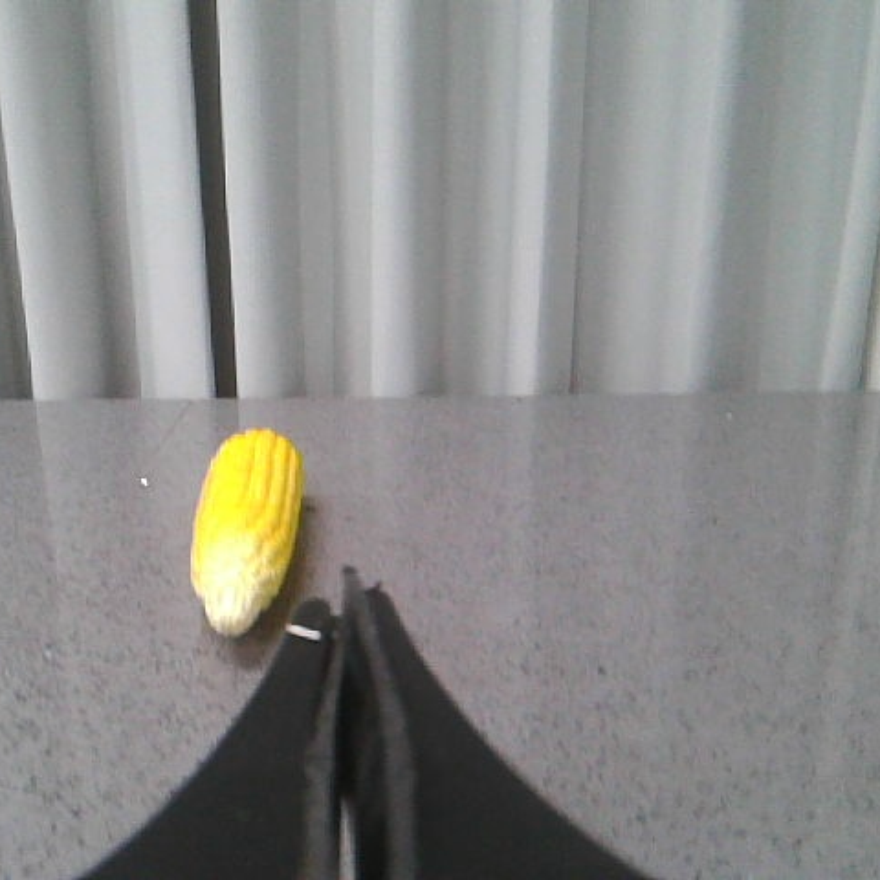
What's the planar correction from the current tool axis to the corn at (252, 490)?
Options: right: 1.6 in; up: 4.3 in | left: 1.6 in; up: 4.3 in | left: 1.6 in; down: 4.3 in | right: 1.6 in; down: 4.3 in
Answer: left: 1.6 in; down: 4.3 in
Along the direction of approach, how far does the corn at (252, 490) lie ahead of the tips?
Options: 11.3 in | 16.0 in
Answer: 11.3 in
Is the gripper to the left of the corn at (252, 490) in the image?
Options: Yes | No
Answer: No
